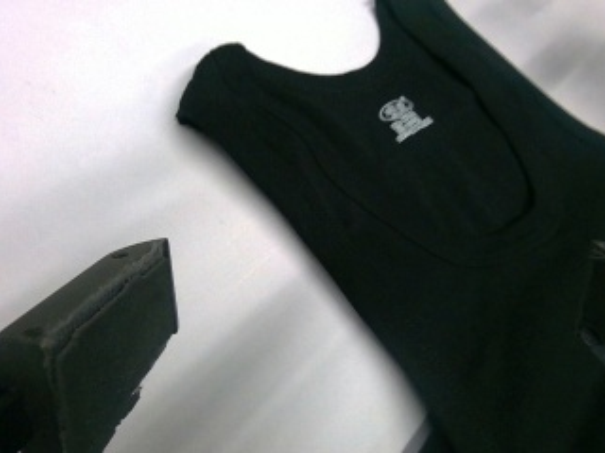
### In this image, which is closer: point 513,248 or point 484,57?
Point 513,248.

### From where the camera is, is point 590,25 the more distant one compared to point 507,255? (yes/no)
Yes.

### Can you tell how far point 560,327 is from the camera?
185 millimetres.

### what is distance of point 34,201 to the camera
162 millimetres.

